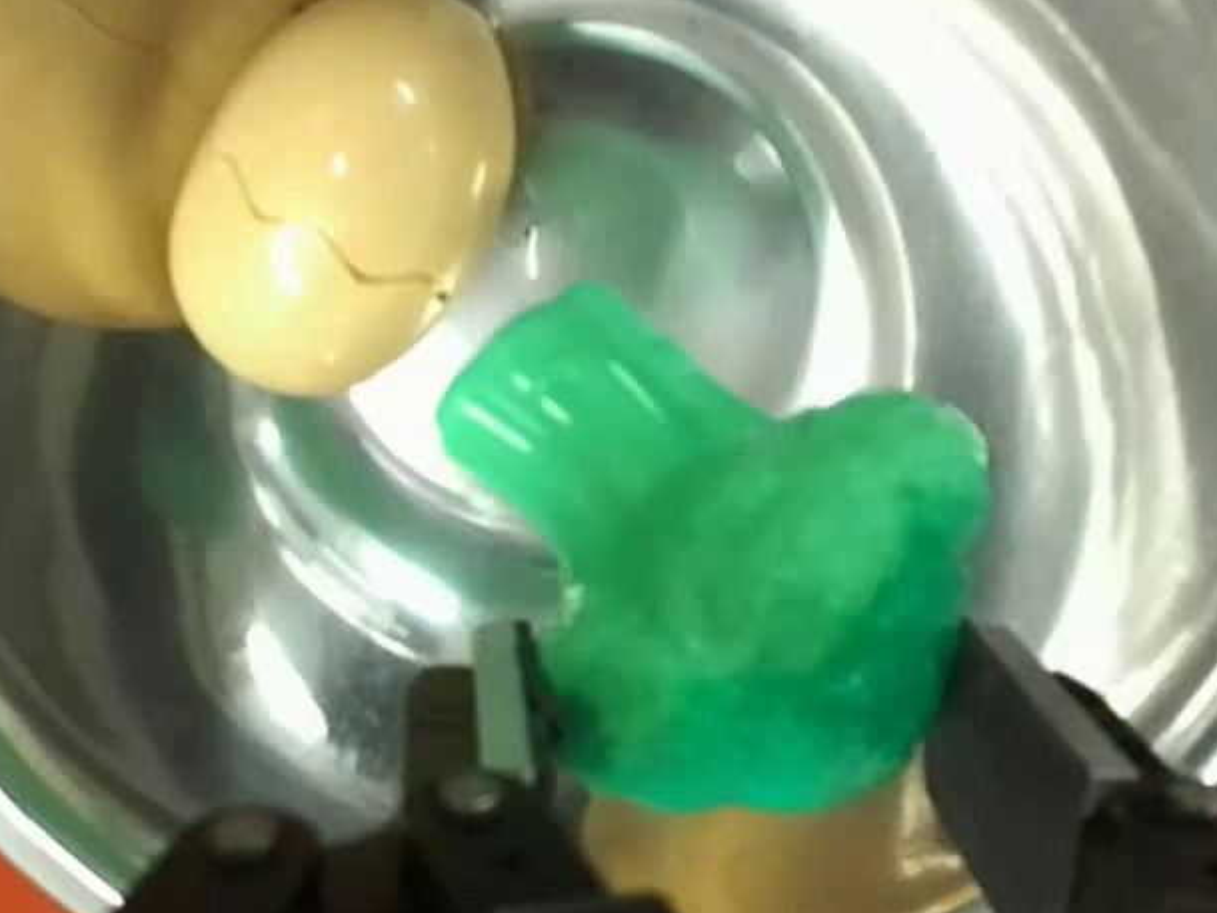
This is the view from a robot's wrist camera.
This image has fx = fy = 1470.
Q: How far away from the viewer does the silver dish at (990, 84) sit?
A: 195 millimeters.
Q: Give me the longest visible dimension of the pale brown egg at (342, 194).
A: 61 millimeters.
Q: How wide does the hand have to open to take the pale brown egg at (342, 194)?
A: 41 millimeters.
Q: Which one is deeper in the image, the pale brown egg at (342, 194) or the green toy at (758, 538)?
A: The pale brown egg.
